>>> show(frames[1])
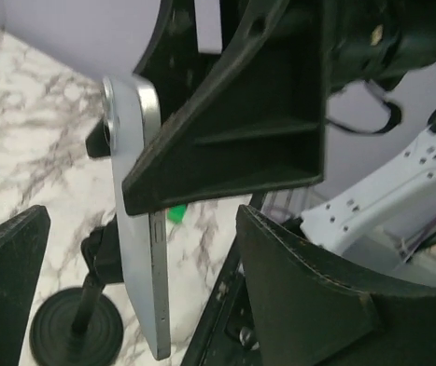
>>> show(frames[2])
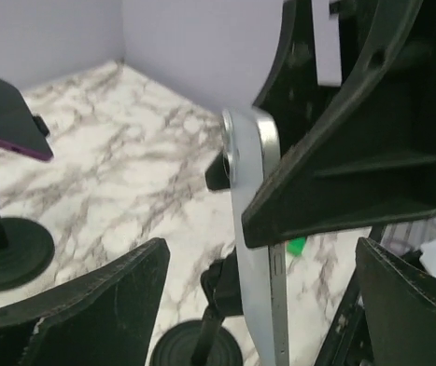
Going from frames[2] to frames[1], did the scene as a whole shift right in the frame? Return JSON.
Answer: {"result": "no"}
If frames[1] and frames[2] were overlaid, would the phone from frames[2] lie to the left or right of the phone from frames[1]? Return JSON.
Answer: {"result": "right"}
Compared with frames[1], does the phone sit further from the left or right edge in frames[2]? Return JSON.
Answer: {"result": "left"}
